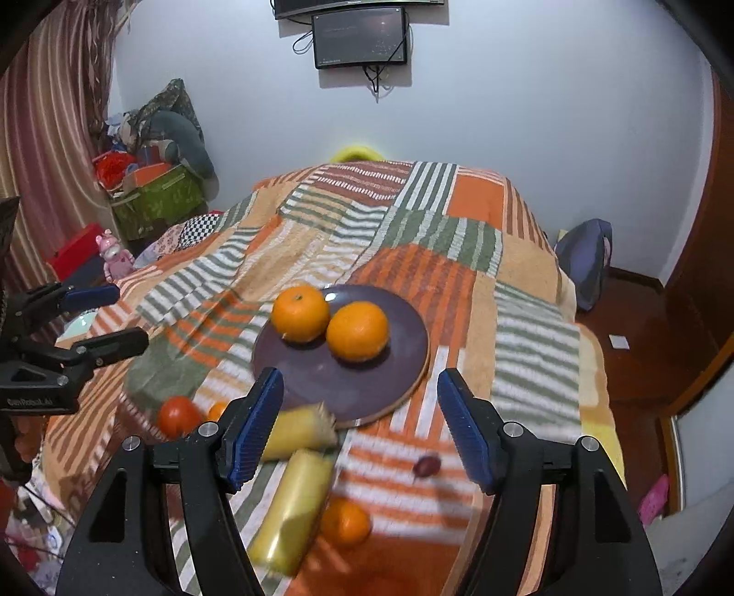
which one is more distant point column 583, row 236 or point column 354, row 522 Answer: point column 583, row 236
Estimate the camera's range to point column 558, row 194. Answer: 1.083 m
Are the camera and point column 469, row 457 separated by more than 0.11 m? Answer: no
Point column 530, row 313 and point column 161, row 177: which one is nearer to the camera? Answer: point column 530, row 313
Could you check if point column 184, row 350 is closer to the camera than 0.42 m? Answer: yes
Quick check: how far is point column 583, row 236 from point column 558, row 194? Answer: 0.252 m
